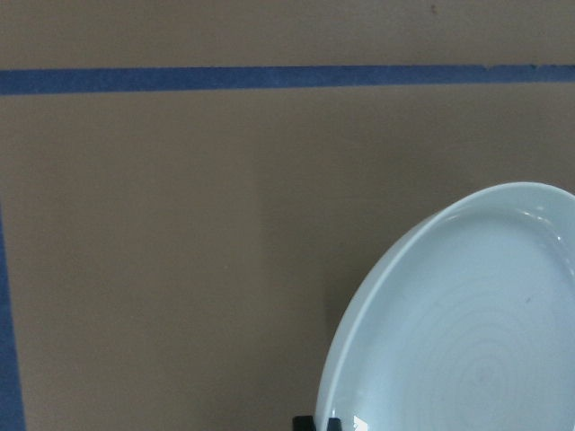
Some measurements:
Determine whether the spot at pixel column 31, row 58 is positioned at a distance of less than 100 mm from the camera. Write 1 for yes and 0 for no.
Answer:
0
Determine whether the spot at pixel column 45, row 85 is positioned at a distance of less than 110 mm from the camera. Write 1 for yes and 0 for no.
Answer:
0
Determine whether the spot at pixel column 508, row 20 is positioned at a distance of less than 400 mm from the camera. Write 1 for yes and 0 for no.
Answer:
1
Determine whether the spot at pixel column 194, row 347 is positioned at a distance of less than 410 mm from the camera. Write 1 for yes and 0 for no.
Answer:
1
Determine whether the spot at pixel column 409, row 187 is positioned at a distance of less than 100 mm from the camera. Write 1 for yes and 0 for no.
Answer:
0
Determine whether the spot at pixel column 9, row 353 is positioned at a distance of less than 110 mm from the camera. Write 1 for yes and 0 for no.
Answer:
0
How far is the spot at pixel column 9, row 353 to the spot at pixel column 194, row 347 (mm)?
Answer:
approx 79 mm
